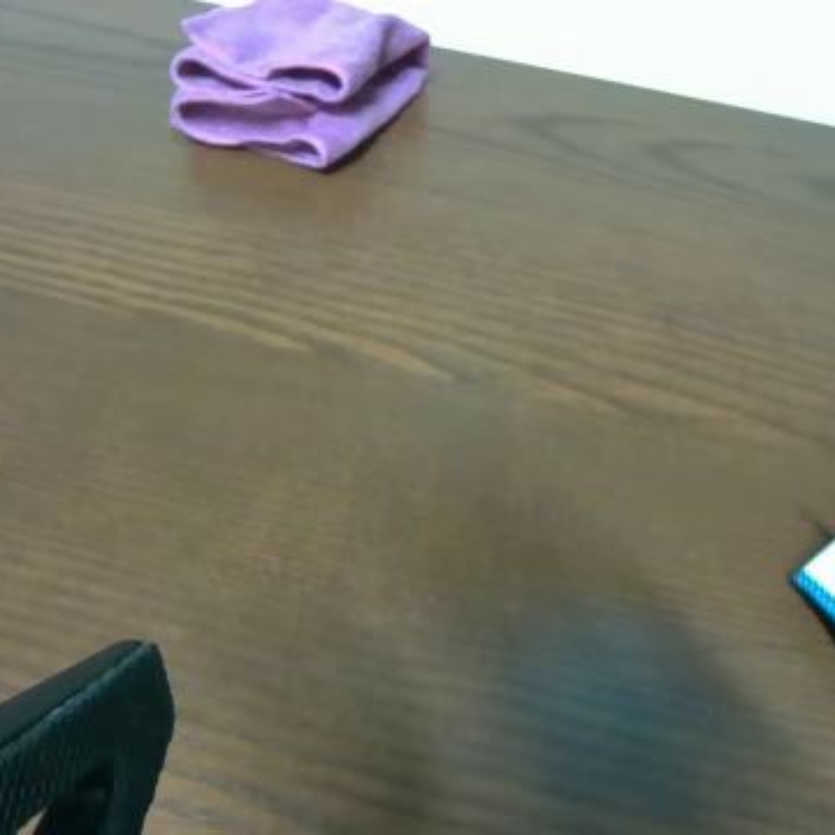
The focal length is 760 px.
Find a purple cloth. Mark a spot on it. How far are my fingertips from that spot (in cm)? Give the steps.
Where the fingertips would meet: at (502, 685), depth ≈ 9.5 cm
Purple cloth: at (300, 70), depth ≈ 40.4 cm
Ahead = object depth − fingertip depth = 40.4 − 9.5 = 30.9 cm
Right of the fingertips ≈ -11.2 cm
Down from the fingertips ≈ -22.1 cm
Straight-line distance = √(ahead² + right² + down²) = √(30.9² + (-11.2)² + (-22.1)²) = 39.6 cm
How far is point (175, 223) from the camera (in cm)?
36.9
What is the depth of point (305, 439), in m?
0.289
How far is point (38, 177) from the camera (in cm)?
38.0
